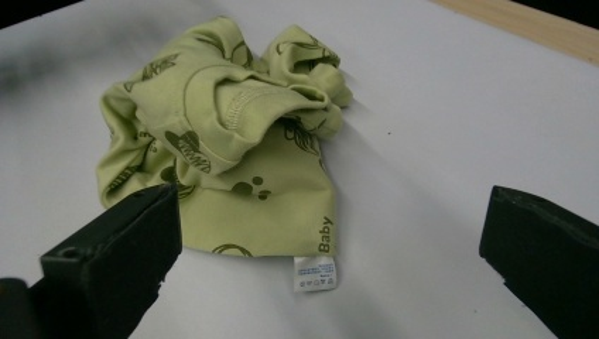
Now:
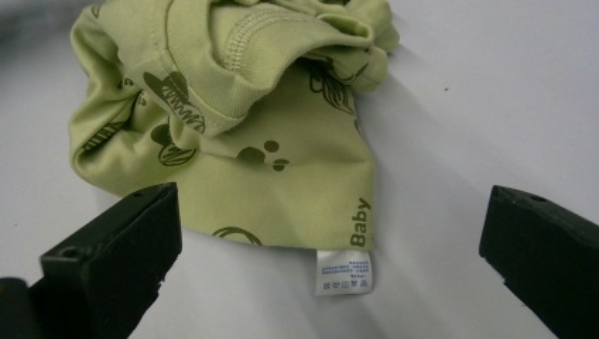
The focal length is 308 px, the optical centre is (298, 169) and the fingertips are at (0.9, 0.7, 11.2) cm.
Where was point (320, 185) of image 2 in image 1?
[295, 208]
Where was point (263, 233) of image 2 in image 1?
[253, 247]
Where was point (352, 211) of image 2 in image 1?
[319, 226]
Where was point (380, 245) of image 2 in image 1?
[342, 251]
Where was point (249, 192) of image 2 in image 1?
[240, 217]
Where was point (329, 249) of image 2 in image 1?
[303, 255]
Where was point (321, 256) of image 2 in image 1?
[297, 261]
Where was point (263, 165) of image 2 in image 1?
[251, 196]
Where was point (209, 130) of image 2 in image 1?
[214, 170]
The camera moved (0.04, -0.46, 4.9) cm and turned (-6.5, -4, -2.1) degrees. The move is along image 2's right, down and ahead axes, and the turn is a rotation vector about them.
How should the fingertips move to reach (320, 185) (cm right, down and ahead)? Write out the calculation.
In image 1: (295, 208)
Lens distortion: small
Corrected for the turn = (295, 208) rotated by (6.5, 4, 2.1) degrees = (316, 173)
Disparity in y = 173 - 185 = -12 px
Pixels from centre = 173 - 169 = 4 px
Depth = (focal length * move down - pixels from centre * move ahead) / disparity = (308 * (-0.46) - 4 * 4.9) / (-12) = (-141.68 - 19.6) / (-12) = -161.28 / (-12) = 13.4 cm
Right of the camera = (x - centre x) * depth / focal length = (320 - 298) * 13.4 / 308 = 1.0 cm
Down from the camera = (y - centre y) * depth / focal length = (185 - 169) * 13.4 / 308 = 0.7 cm
Offset = (right, down, depth) - fingertips = (1.0, 0.7, 13.4) - (0.9, 0.7, 11.2) = (0.1, 0.0, 2.2) cm
Between the fingers? no
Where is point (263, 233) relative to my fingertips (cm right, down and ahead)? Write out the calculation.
In image 1: (253, 247)
Lens distortion: small
Corrected for the turn = (253, 247) rotated by (6.5, 4, 2.1) degrees = (273, 209)
Disparity in y = 209 - 233 = -24 px
Pixels from centre = 209 - 169 = 40 px
Depth = (focal length * move down - pixels from centre * move ahead) / disparity = (308 * (-0.46) - 40 * 4.9) / (-24) = (-141.68 - 196) / (-24) = -337.68 / (-24) = 14.1 cm
Right of the camera = (x - centre x) * depth / focal length = (263 - 298) * 14.1 / 308 = -1.6 cm
Down from the camera = (y - centre y) * depth / focal length = (233 - 169) * 14.1 / 308 = 2.9 cm
Offset = (right, down, depth) - fingertips = (-1.6, 2.9, 14.1) - (0.9, 0.7, 11.2) = (-2.5, 2.2, 2.9) cm
Between the fingers? no
